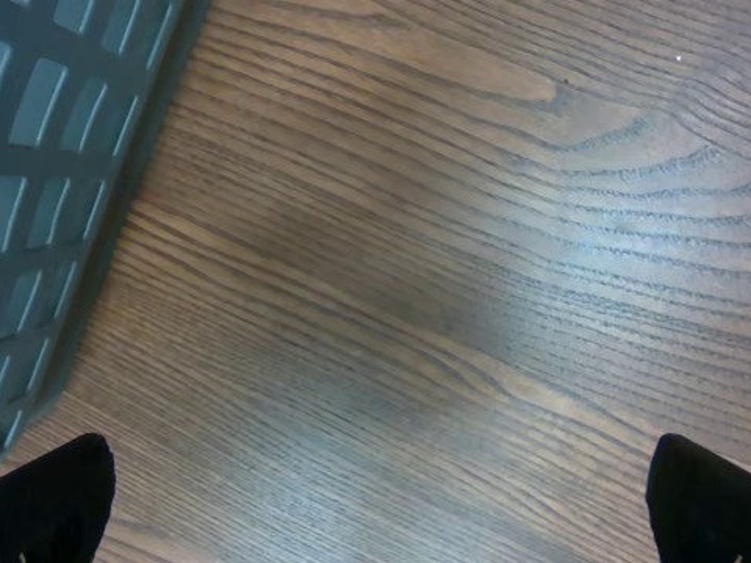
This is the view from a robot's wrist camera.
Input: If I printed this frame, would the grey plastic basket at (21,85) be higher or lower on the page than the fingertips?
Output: The grey plastic basket at (21,85) is higher in the frame.
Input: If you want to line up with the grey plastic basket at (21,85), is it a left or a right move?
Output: The grey plastic basket? left.
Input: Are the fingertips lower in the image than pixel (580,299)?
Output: Yes.
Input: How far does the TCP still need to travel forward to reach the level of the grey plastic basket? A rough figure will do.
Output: Around 0.08 m to go.
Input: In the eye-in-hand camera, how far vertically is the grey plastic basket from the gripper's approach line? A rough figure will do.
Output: About 0.06 m up.
